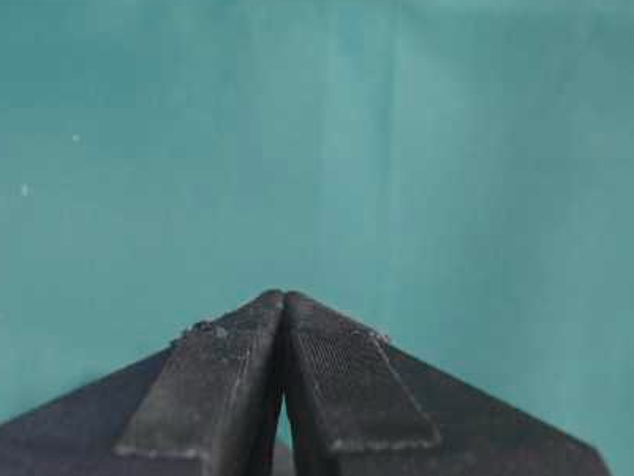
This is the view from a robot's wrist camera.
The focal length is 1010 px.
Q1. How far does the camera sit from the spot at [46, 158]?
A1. 410 millimetres

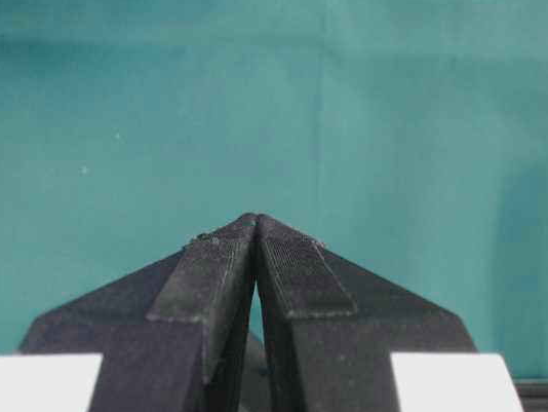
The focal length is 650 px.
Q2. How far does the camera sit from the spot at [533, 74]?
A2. 443 millimetres

